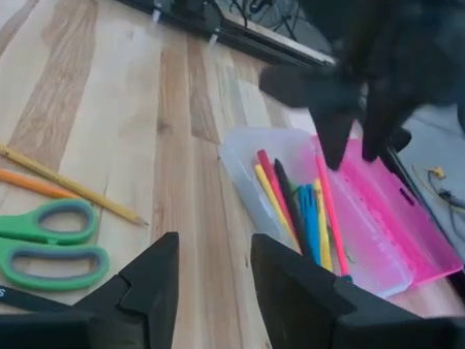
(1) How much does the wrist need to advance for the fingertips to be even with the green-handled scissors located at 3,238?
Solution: 107 millimetres ahead.
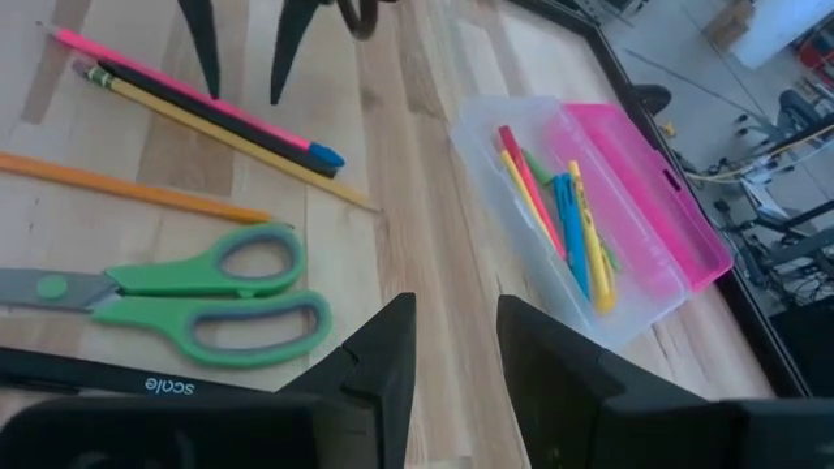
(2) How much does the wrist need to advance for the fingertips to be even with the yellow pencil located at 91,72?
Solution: 155 millimetres ahead.
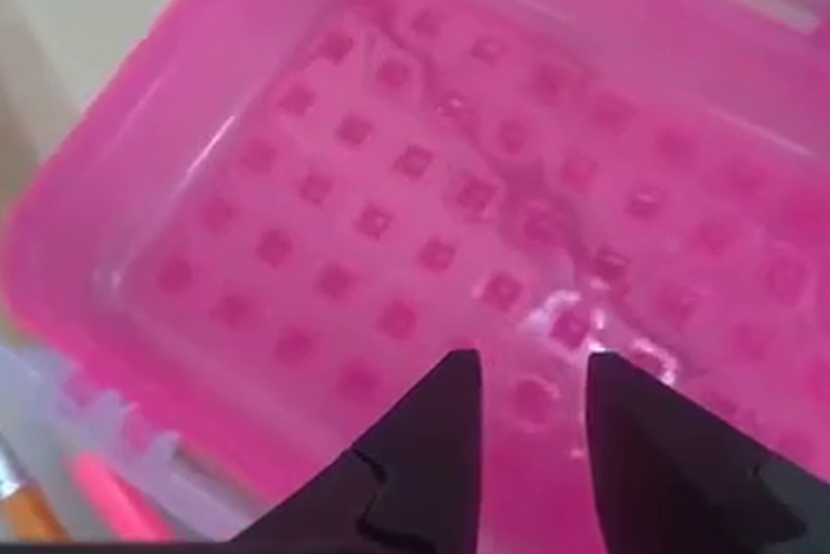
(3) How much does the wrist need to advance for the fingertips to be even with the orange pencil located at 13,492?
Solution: 40 millimetres ahead.
